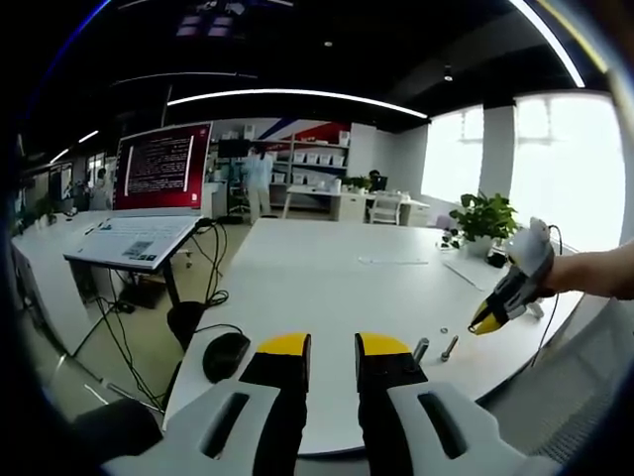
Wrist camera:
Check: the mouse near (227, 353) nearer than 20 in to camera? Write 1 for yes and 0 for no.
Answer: 1
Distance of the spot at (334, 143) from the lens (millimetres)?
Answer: 5625 mm
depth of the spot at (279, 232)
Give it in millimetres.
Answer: 1008 mm
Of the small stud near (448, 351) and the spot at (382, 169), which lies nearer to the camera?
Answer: the small stud near (448, 351)
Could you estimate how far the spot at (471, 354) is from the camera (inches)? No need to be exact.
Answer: 13 in
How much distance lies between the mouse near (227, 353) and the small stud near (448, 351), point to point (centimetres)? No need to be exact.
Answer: 40 cm
